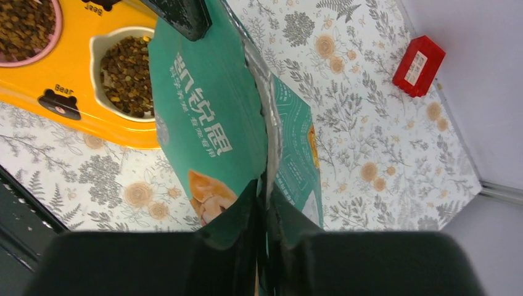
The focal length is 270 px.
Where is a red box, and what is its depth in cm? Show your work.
Location: (422, 60)
Opposite edges: (406, 92), (432, 40)
Size in pixels = √((432 - 406)² + (92 - 40)²) = 58 px
Real size ≈ 11.0 cm
Distance = focal length × real size / size in pixels = 270 × 11.0 / 58 = 51.2 cm
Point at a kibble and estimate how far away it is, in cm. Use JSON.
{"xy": [124, 74], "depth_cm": 35.7}
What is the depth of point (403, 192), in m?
0.577
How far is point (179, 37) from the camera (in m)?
0.132
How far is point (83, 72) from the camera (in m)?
0.347
